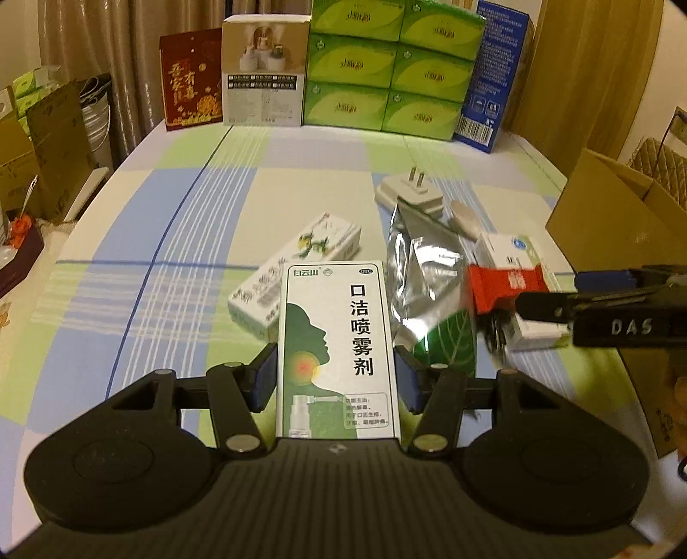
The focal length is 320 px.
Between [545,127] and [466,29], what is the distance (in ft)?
1.41

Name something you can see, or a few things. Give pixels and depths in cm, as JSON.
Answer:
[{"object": "green-and-white spray box", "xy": [337, 344], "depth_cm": 14.6}]

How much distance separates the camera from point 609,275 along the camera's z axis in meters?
0.18

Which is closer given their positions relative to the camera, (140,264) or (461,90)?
(140,264)

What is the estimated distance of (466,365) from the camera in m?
0.20

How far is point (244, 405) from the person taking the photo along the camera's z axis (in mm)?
77

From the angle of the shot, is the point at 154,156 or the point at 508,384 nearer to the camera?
the point at 508,384

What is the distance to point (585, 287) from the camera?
198 millimetres

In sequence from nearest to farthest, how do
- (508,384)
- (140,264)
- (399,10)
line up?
(508,384) < (140,264) < (399,10)

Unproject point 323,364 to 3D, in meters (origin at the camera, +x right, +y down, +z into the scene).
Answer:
(-0.006, 0.041, 0.142)

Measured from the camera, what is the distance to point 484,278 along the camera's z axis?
238mm

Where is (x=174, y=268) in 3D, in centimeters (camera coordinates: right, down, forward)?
(-14.4, -0.4, 25.9)

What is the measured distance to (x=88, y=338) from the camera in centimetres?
19.8

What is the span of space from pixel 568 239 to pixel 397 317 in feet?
0.92

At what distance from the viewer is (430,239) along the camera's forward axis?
0.26 meters

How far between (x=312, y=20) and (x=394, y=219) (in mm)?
335

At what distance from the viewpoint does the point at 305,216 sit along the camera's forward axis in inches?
12.83

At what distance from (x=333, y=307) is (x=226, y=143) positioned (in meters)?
0.38
